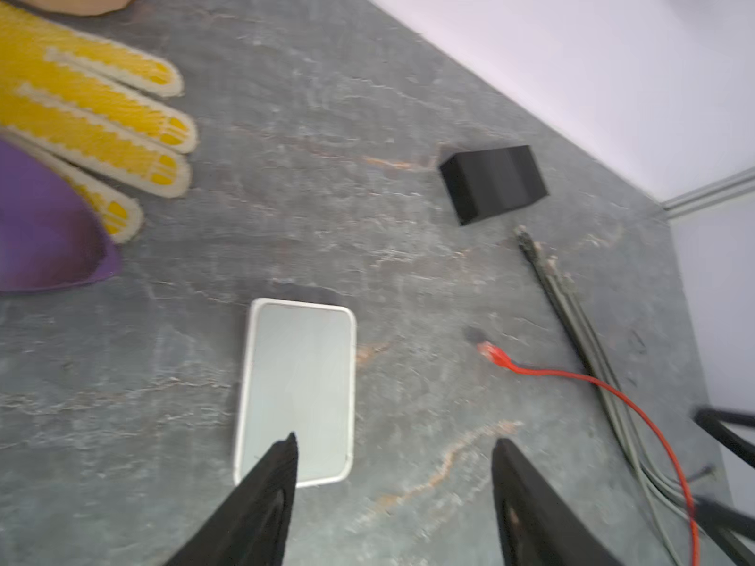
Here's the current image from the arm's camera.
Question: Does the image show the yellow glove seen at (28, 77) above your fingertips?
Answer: Yes

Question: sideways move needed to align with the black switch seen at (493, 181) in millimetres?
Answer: Right 119mm

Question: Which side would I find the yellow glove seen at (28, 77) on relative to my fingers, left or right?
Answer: Left

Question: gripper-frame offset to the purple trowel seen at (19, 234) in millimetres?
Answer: Left 178mm, up 36mm and forward 89mm

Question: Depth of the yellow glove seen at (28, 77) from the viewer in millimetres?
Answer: 181mm

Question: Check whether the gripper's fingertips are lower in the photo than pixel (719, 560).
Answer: No

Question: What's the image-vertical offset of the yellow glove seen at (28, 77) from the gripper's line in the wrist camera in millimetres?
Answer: Up 102mm

